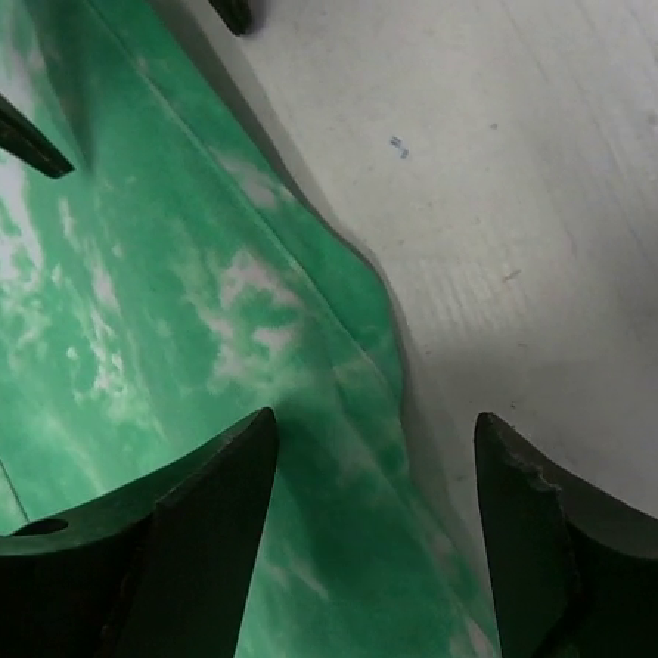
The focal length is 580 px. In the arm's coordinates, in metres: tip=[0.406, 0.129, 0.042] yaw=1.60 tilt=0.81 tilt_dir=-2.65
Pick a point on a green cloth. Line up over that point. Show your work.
Green cloth: pixel (121, 306)
Where the gripper would land: (399, 413)
Offset right in the picture: about -0.089 m
Offset up in the picture: about 0.028 m
Picture right, in the arm's axes = (cos(yaw), sin(yaw)) = (cos(1.60), sin(1.60)) = (-0.029, 1.000)
Picture up, in the arm's axes = (-sin(yaw), cos(yaw)) = (-1.000, -0.029)
Move = offset right * picture right + offset up * picture up = -0.089 * (-0.029, 1.000) + 0.028 * (-1.000, -0.029) = (-0.025, -0.090) m
Goal = tip + move = (0.406, 0.129) + (-0.025, -0.090) = (0.381, 0.039) m
Length of the move = sqrt((-0.025)^2 + (-0.090)^2) = 0.093 m
Lined up already (within 0.02 m)? 0.093 >= 0.02, so no
